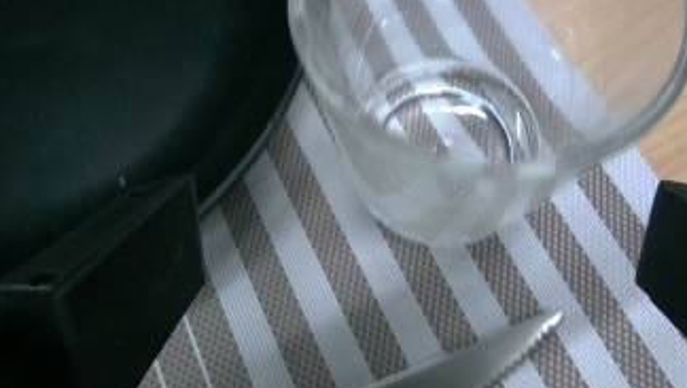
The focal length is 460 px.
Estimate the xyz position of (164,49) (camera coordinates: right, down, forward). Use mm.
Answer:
(-66, -54, 175)

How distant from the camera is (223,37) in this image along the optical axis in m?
0.173

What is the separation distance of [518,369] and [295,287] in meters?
0.074

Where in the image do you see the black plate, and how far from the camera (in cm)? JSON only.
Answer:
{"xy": [87, 62], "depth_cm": 17.6}

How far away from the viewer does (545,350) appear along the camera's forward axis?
0.457 feet

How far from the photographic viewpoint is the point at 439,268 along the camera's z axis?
0.150 m

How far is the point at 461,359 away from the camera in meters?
0.137

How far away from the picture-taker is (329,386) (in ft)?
0.466

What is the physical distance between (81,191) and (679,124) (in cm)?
21.1

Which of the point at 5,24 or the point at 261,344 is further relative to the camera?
the point at 5,24

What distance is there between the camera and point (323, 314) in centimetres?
14.9

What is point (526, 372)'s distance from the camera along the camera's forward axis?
0.138 meters

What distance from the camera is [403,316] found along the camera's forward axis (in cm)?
14.6

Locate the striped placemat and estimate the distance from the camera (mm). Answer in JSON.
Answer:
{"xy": [353, 276], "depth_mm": 151}

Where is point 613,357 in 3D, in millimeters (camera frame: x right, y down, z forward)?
(83, 50, 137)

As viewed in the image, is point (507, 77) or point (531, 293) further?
point (507, 77)

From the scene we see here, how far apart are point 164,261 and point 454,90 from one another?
4.92 inches

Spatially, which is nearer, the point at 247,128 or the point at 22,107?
the point at 247,128

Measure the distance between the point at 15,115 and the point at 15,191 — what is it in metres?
0.030

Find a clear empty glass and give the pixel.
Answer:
(490, 85)
